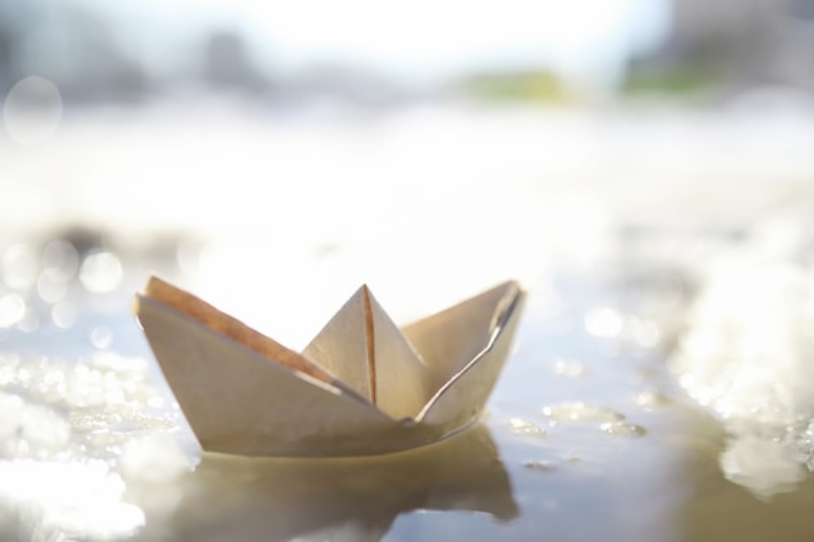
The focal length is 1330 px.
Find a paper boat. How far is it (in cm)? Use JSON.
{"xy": [331, 373], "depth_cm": 52.1}
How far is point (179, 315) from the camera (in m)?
0.49
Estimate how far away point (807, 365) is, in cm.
63.7
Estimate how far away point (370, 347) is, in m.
0.52
